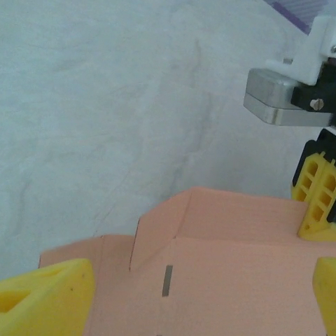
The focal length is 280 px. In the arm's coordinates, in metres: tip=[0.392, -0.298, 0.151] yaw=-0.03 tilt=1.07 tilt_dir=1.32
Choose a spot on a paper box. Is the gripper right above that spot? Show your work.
Paper box: pixel (240, 245)
Where the gripper would land: (133, 310)
Error right in the picture ≈ 0.061 m
Error up in the picture ≈ 0.039 m
Picture right, in the arm's axes = (cos(yaw), sin(yaw)) = (cos(-0.03), sin(-0.03)) = (1.000, -0.030)
Picture up, in the arm's axes = (-sin(yaw), cos(yaw)) = (0.030, 1.000)
Move = error right · picture right + error up · picture up = 0.061 · (1.000, -0.030) + 0.039 · (0.030, 1.000) = (0.062, 0.037) m
New position = tip + move = (0.392, -0.298) + (0.062, 0.037) = (0.454, -0.261) m
Distance to move = √(0.062² + 0.037²) = 0.072 m
Lined up (within 0.02 m)? 0.072 ≥ 0.02, so no
